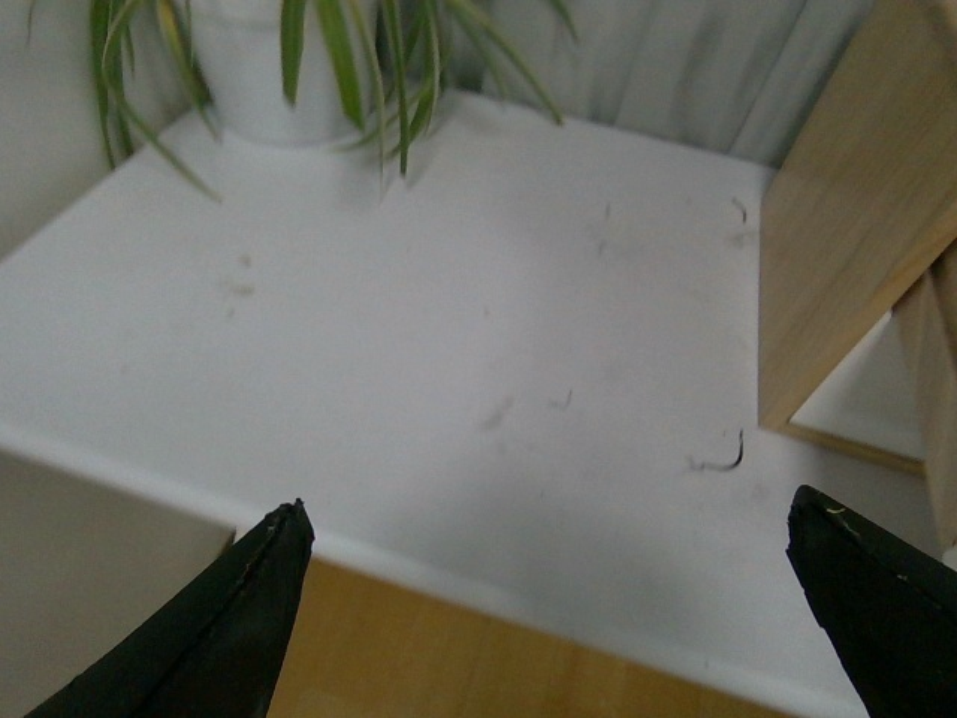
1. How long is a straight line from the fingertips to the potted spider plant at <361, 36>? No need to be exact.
44 centimetres
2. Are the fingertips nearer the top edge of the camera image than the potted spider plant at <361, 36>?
no
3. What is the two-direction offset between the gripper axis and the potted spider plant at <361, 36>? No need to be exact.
9 centimetres left, 6 centimetres up
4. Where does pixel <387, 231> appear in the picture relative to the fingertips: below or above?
above
